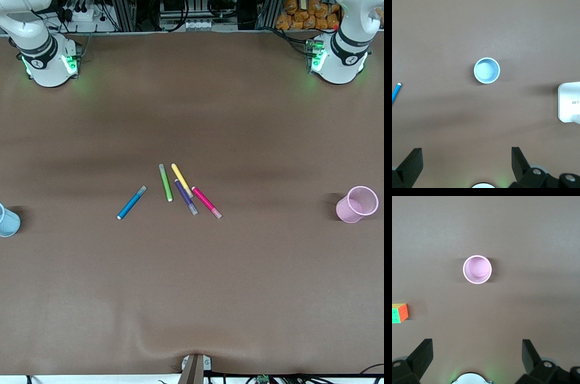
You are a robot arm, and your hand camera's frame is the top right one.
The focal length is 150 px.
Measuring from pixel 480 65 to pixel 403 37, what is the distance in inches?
12.88

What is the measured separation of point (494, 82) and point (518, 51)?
15.4 centimetres

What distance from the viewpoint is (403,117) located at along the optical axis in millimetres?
639

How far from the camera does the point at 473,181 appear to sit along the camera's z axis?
2.313ft

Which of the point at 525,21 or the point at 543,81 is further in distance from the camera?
the point at 543,81

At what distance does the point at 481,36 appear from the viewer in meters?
0.599

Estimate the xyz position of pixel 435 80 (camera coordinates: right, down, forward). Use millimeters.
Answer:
(-211, -58, 618)

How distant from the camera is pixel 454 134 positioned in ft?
2.170

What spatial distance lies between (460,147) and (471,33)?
0.486 meters

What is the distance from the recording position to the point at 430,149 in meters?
0.669

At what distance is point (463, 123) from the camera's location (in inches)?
25.79

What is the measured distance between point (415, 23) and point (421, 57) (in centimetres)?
13.2

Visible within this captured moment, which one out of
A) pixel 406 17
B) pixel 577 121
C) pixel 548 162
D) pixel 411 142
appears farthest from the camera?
pixel 548 162

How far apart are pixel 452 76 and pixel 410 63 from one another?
0.181 meters

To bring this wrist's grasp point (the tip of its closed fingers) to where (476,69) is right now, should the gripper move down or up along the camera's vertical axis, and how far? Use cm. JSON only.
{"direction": "up", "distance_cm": 15.9}

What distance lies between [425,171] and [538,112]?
580 millimetres

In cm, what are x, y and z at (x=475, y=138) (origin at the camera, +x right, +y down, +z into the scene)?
(-4.7, 19.7, 66.9)

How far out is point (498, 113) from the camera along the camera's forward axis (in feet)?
2.146

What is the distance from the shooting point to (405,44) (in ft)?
1.933

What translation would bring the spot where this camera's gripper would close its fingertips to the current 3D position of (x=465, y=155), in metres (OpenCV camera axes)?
(-0.073, 0.220, 0.518)

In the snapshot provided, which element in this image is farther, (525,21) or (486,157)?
(486,157)

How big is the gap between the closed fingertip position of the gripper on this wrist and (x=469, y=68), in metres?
0.486

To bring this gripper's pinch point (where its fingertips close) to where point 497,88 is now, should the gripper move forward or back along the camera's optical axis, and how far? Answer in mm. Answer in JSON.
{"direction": "forward", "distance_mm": 473}

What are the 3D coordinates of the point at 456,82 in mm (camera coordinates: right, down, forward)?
(-122, -49, 624)

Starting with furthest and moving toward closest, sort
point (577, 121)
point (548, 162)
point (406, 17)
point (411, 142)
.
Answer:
1. point (548, 162)
2. point (411, 142)
3. point (577, 121)
4. point (406, 17)

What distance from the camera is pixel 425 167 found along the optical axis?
68.4 cm

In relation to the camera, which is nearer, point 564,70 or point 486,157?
point 564,70
